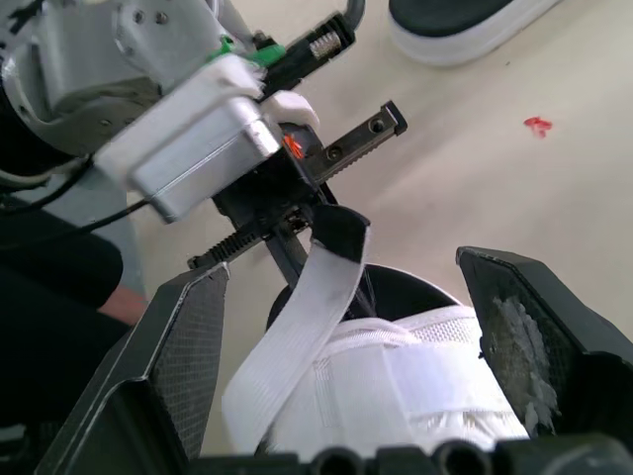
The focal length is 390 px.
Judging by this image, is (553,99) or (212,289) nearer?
(212,289)

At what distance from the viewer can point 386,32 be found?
262mm

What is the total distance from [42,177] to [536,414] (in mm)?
255

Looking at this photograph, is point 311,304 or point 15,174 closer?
point 311,304

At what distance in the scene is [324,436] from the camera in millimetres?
122

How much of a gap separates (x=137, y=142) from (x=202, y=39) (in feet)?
0.169

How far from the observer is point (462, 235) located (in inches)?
7.43

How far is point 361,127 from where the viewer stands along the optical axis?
0.152 metres

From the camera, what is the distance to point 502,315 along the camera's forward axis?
0.263ft

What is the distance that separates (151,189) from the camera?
101 millimetres

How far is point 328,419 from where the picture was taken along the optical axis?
0.123 meters

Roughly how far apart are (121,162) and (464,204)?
159mm

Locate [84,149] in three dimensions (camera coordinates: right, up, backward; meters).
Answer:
(-0.118, 0.045, -0.196)

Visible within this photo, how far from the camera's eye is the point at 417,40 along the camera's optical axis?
0.756 ft

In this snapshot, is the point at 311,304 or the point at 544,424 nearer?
the point at 544,424

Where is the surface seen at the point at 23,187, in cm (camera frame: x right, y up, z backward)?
(-16.7, 2.9, -21.9)

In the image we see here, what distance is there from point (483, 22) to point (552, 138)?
0.074 meters

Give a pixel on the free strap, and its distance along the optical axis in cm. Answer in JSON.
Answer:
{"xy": [298, 328], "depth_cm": 13.8}
